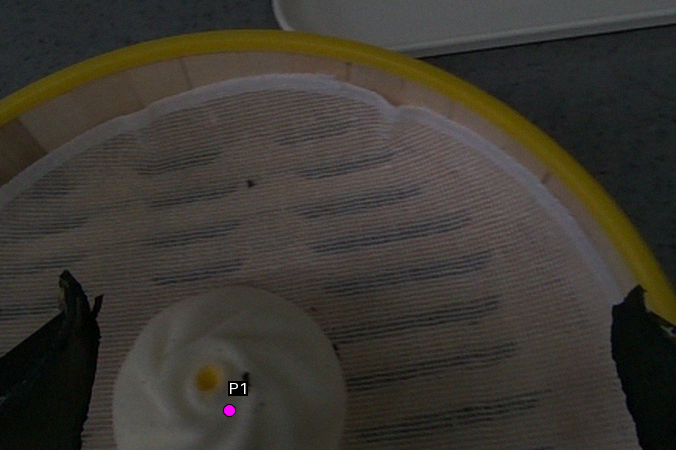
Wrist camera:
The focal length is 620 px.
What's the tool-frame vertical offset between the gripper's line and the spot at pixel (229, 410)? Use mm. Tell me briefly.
Offset is 37 millimetres down.
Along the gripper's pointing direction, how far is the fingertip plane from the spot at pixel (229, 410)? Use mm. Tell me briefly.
Approx. 14 millimetres.
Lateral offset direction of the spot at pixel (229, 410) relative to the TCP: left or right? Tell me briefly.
Left, judging by the image.
